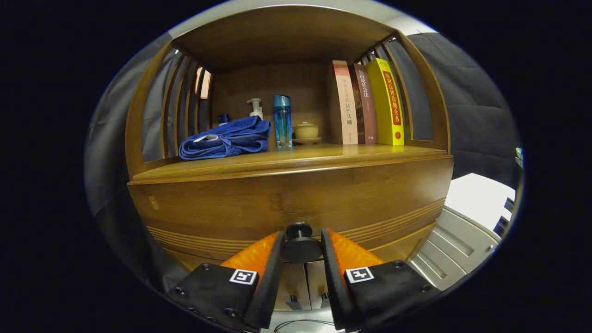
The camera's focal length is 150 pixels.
Question: From the camera, how far is the point at (322, 107)?
Answer: roughly 48.7 centimeters

Question: Determine whether the drawer knob @ (301, 247) or the blue towel @ (226, 138) is closer to the camera.
Answer: the drawer knob

Question: how far away is the countertop @ (286, 159) from the camera in this shot
Answer: roughly 15.6 centimeters

Question: Is the point at (302, 130) further away from the camera than the point at (398, 113)?
Answer: yes

